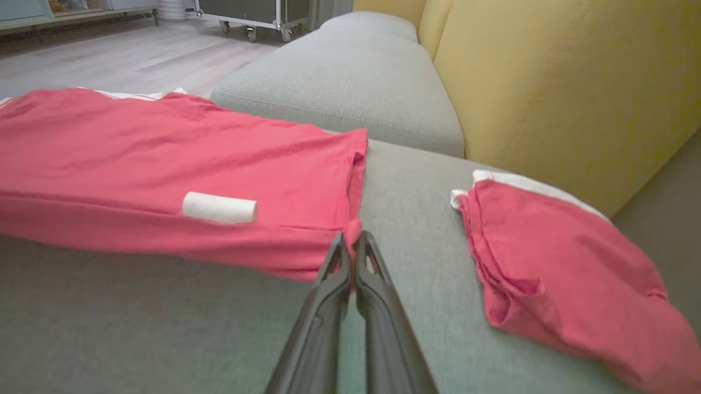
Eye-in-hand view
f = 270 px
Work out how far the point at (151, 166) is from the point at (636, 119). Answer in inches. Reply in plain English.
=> It comes to 25.1in.
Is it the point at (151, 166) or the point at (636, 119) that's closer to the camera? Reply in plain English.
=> The point at (151, 166), by the look of it.
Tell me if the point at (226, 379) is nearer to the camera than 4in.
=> no
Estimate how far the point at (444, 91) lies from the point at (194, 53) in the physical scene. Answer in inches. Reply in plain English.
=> That's roughly 73.6in.
